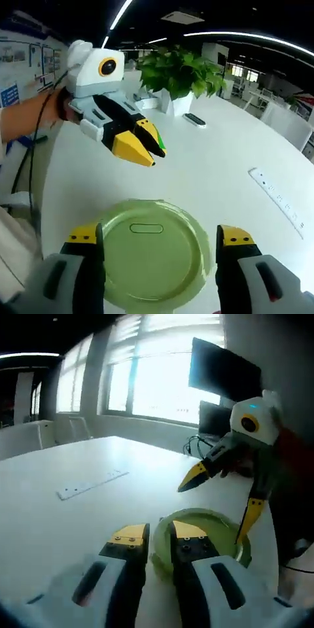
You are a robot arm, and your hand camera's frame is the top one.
Is the white box located at (x=148, y=101) nearer to the camera than the white power strip located at (x=276, y=193), or the other way round?
Answer:
Between the white power strip located at (x=276, y=193) and the white box located at (x=148, y=101), the one that comes first in depth is the white power strip.
Is the potted plant located at (x=178, y=72) nearer to the camera than the white table located at (x=224, y=170), or the other way round?
Answer:
Between the white table located at (x=224, y=170) and the potted plant located at (x=178, y=72), the one that comes first in depth is the white table.
Is the black remote located at (x=194, y=119) nearer to the camera than pixel (x=159, y=203), or the other way round?
Answer:
Between pixel (x=159, y=203) and the black remote located at (x=194, y=119), the one that comes first in depth is pixel (x=159, y=203).
Is pixel (x=166, y=169) nearer to the camera than pixel (x=167, y=204), or the other way round?
Answer:
Between pixel (x=167, y=204) and pixel (x=166, y=169), the one that comes first in depth is pixel (x=167, y=204).
Is pixel (x=48, y=130) nearer to the camera than pixel (x=78, y=120), or the other way round?
Answer:
Between pixel (x=78, y=120) and pixel (x=48, y=130), the one that comes first in depth is pixel (x=78, y=120).
Is pixel (x=233, y=65) nearer to the camera than pixel (x=68, y=170), or the other way round?
Answer:
Between pixel (x=68, y=170) and pixel (x=233, y=65), the one that comes first in depth is pixel (x=68, y=170).
What's the distance between pixel (x=166, y=169) and the white power strip located at (x=276, y=193) (mm)?
Answer:
Measured in 3D, the distance from pixel (x=166, y=169) to the white power strip located at (x=276, y=193) is 350 mm.
